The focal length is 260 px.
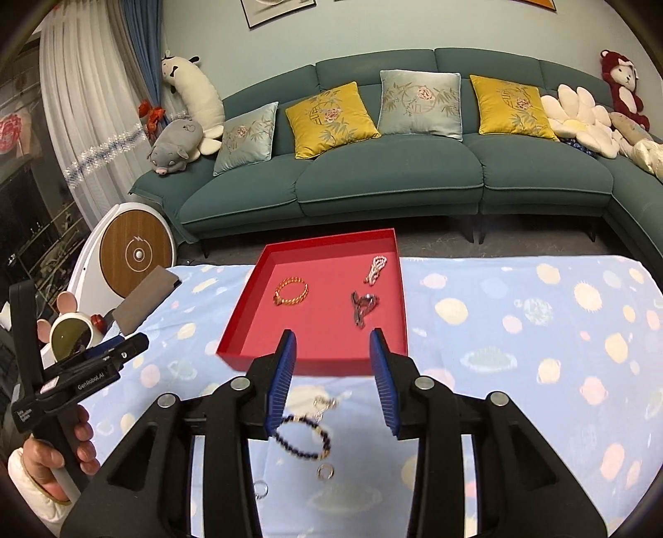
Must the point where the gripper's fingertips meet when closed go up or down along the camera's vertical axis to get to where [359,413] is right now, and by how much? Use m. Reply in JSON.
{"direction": "down", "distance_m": 0.124}

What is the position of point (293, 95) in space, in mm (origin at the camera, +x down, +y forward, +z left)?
(-1042, 1268, 226)

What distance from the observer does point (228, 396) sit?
0.225ft

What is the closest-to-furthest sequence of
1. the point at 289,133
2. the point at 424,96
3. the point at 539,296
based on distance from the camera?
the point at 539,296 → the point at 424,96 → the point at 289,133

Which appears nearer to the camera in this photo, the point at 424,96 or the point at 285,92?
the point at 424,96

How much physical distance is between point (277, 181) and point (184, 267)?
565mm

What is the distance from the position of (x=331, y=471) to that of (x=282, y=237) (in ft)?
4.147

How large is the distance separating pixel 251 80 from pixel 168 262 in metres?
1.307

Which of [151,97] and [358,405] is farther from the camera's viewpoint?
[151,97]

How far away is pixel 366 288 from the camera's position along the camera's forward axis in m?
0.396

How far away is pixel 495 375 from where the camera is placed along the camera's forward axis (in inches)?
9.14

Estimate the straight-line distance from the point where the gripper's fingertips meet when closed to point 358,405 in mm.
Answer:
176

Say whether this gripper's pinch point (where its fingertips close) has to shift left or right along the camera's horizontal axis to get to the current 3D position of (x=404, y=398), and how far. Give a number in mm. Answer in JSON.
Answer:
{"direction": "right", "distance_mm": 22}

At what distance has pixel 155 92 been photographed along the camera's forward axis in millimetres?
1143

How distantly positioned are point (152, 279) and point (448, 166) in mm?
988

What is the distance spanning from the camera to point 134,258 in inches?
37.46

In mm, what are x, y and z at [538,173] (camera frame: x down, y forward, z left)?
(-341, 641, -739)

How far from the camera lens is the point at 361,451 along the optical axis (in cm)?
21.4

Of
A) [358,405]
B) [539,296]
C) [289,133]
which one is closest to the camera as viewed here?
[358,405]

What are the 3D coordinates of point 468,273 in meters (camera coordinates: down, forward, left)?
(0.008, 0.361, -0.214)

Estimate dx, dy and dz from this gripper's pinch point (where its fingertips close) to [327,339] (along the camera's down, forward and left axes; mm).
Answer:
(61, 212, 7)

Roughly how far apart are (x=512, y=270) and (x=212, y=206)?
1.167 meters

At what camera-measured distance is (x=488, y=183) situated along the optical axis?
72.6cm

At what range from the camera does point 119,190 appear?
45.58 inches

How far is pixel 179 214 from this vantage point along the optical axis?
46.07 inches

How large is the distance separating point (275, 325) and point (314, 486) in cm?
24.3

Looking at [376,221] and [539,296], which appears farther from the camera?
[376,221]
